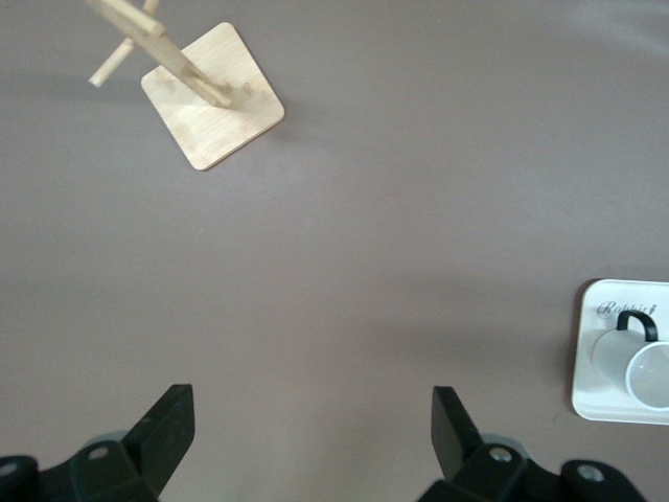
> The point at (320, 360) — depth in centimeters? Roughly is fine. Answer in a sentence.
The point at (320, 360) appears at a camera distance of 63 centimetres.
> depth of the point at (79, 346)
Use centimeters. Roughly is fine. Answer in a sentence.
The point at (79, 346) is at a depth of 64 centimetres.
> What's the depth of the point at (89, 356) in this frame in centimeters? Roughly is fine. Answer in a sentence.
The camera is separated from the point at (89, 356) by 64 centimetres.
> Estimate depth: the point at (444, 92). Use centimeters. Roughly is fine. Answer in a sentence.
Relative to the camera, the point at (444, 92) sits at a depth of 59 centimetres.
> Quick one: depth of the point at (401, 391) in centimeters? Roughly is fine. Answer in a sentence.
The point at (401, 391) has a depth from the camera of 64 centimetres.
